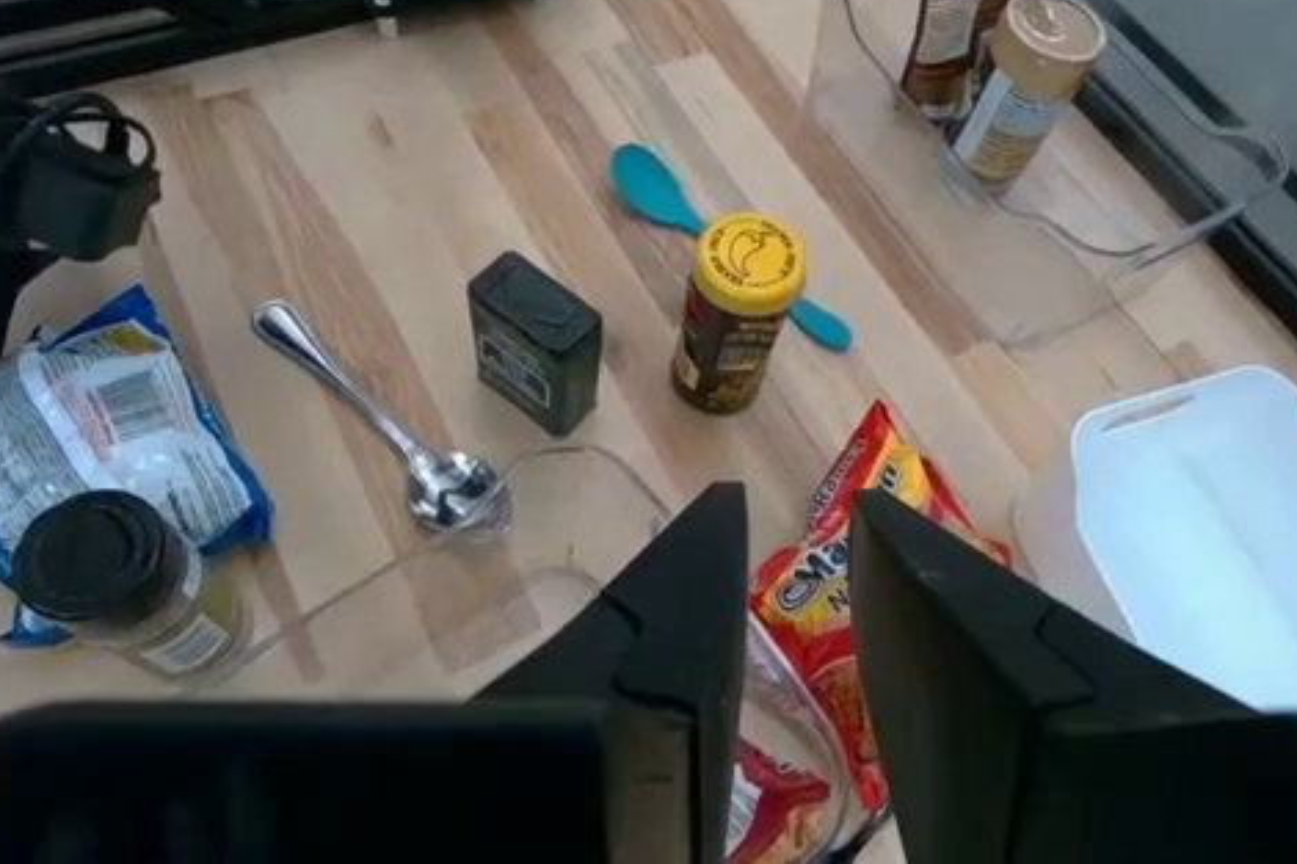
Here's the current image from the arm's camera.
Where the ramen packet at pixel x=801, y=597 currently is, that's where the yellow-lidded jar at pixel x=751, y=269 should go; what's the move in the camera's left/right, up/down and forward/back directions? I need it in meters. Answer: Right: 0.020 metres, then down: 0.138 metres, then back: 0.014 metres
Would a finger opening of 0.1 metres be too small for the yellow-lidded jar? (Y/N) Answer: N
Express, in the camera's frame, the shift needed to bring the ramen packet at pixel x=801, y=597 to the location of the blue spoon at pixel x=647, y=183: left/right, up/down, forward/back. I need it in meters. Answer: Left: 0.077 metres, then up: 0.205 metres, then forward: 0.159 metres
